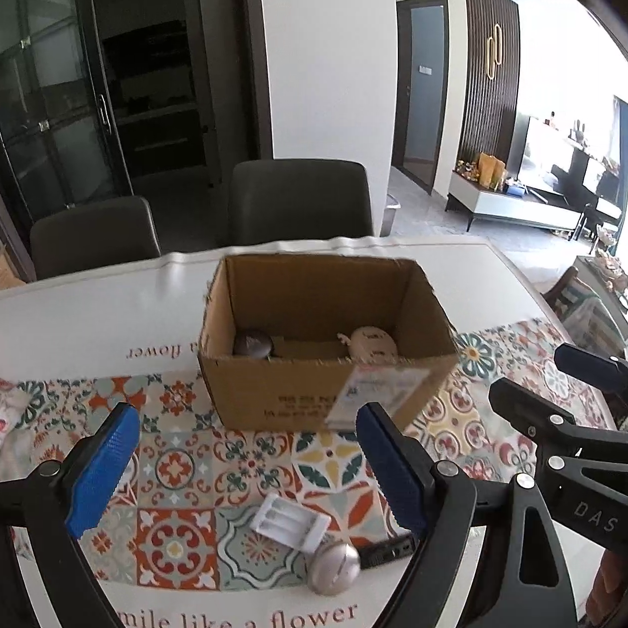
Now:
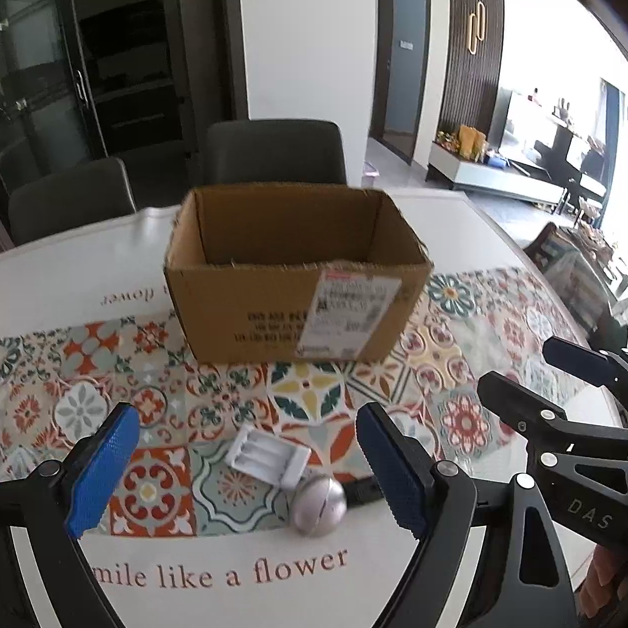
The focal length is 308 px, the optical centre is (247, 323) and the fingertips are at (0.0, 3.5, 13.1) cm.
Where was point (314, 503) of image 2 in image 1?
[330, 564]
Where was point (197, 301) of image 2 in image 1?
[230, 385]
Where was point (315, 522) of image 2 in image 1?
[331, 580]
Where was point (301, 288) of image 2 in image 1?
[333, 379]
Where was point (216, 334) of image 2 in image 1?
[247, 411]
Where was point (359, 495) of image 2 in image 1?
[372, 562]
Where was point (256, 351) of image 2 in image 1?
[283, 423]
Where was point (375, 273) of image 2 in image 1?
[406, 366]
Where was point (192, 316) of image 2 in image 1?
[224, 395]
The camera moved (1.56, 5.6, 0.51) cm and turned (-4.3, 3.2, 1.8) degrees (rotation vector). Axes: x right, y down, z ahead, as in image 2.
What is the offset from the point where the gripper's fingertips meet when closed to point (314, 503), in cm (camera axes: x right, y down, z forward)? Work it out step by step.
Match in image 1: (330, 564)
Lens distortion: too large to triangulate
Estimated depth ~ 23.8 cm
Right of the camera ~ 6.0 cm
Down from the camera ~ 16.1 cm
From the fingertips = (right, down, depth) - fingertips = (6.0, 16.1, 23.8) - (0.0, 3.5, 13.1) = (6.0, 12.6, 10.7) cm
Between the fingers? no
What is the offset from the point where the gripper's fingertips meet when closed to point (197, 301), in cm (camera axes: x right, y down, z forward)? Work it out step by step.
Match in image 1: (230, 385)
Lens distortion: small
With the camera's turn undone = (230, 385) rotated by (4.3, -3.2, -1.8) degrees = (215, 362)
Parallax in y = 362 - 301 = 61 px
Pixels from centre = 362 - 323 = 39 px
Depth = (focal length * move down - pixels from centre * move ahead) / parallax = (308 * 5.6 - 39 * 0.51) / 61 = (1724.8 - 19.89) / 61 = 1704.91 / 61 = 27.9 cm
Right of the camera = (x - centre x) * depth / focal length = (197 - 247) * 27.9 / 308 = -4.5 cm
Down from the camera = (y - centre y) * depth / focal length = (301 - 323) * 27.9 / 308 = -2.0 cm
From the fingertips = (right, down, depth) - fingertips = (-4.5, -2.0, 27.9) - (0.0, 3.5, 13.1) = (-4.5, -5.5, 14.8) cm
Between the fingers? no
